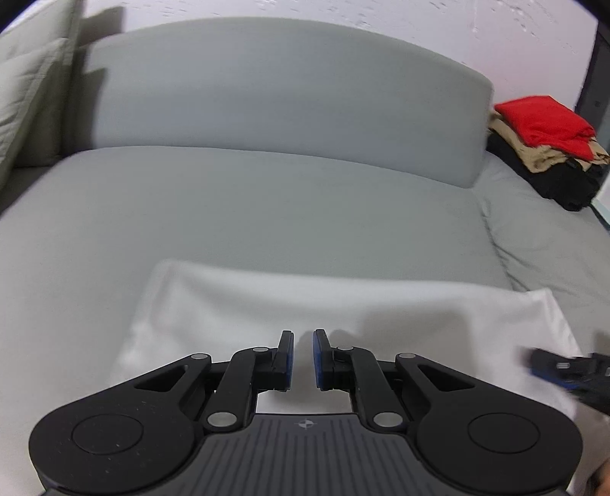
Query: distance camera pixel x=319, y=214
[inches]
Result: approx. 12.7 inches
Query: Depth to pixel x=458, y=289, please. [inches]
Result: approx. 10.7 inches
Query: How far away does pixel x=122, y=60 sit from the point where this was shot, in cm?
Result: approx. 35.8 centimeters
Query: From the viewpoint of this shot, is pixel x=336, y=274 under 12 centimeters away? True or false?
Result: false
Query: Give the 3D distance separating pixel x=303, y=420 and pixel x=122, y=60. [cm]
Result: approx. 66.4 centimeters
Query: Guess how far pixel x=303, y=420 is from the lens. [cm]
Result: approx. 6.1 centimeters
